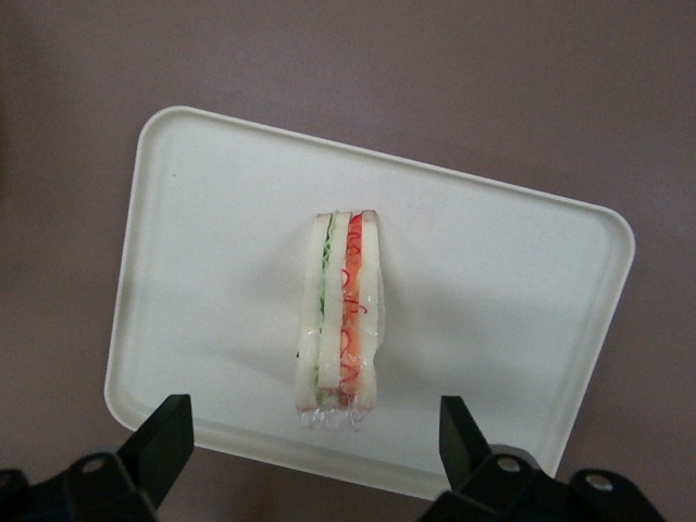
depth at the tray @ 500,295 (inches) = 13.0
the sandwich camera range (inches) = 10.0
